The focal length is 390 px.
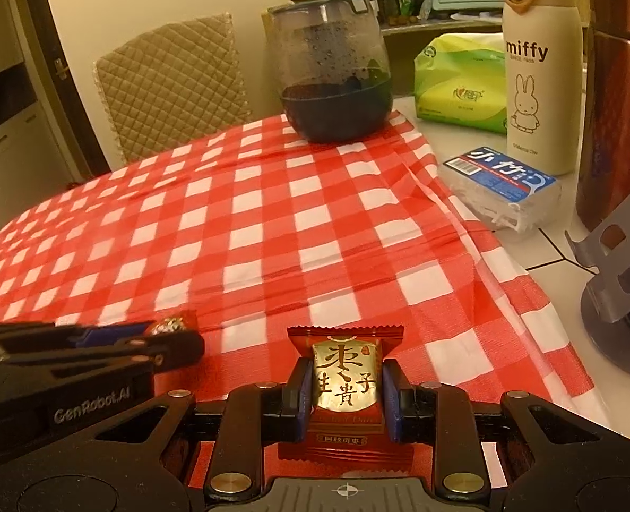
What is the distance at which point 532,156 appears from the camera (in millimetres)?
294

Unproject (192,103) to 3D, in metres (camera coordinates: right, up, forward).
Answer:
(-0.361, 0.442, 1.059)

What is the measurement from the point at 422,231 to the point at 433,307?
6.6cm

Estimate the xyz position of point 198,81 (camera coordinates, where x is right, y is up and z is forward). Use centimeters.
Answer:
(-33.9, 49.9, 102.9)

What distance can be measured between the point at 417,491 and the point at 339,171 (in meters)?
0.337

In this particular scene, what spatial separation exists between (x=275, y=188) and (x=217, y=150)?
0.584 feet

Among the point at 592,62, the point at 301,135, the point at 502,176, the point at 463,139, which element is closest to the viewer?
the point at 592,62

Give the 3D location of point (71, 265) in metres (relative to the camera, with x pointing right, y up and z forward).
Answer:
(-0.262, -0.007, 0.368)

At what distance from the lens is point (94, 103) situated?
4.027 ft

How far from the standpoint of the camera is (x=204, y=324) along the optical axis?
249 mm

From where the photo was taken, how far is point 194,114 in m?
1.074

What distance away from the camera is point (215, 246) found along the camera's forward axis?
323 millimetres

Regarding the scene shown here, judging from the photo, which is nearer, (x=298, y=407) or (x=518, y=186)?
(x=298, y=407)

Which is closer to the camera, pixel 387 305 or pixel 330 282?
pixel 387 305

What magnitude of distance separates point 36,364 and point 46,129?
3.339 meters

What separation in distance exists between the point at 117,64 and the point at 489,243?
1.146m

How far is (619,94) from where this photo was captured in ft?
0.563

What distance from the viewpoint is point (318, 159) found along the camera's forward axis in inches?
15.87

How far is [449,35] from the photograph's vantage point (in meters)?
0.390

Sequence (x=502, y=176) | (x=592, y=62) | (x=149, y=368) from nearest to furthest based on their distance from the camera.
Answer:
(x=149, y=368) < (x=592, y=62) < (x=502, y=176)

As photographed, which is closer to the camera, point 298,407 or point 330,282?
point 298,407

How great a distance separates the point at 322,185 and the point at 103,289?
219 mm

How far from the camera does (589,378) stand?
0.496 ft
